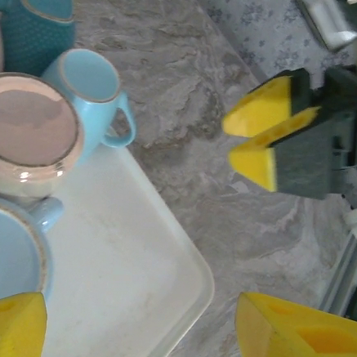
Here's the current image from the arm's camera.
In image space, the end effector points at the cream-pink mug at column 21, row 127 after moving up.
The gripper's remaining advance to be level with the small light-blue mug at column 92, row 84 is 0.212 metres.
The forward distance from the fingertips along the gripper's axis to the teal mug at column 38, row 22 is 0.239 metres.
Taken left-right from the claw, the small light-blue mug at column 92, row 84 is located 0.041 metres left.
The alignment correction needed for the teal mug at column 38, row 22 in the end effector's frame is 0.088 metres left and 0.084 metres up.
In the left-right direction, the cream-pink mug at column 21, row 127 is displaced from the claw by 0.078 metres left.
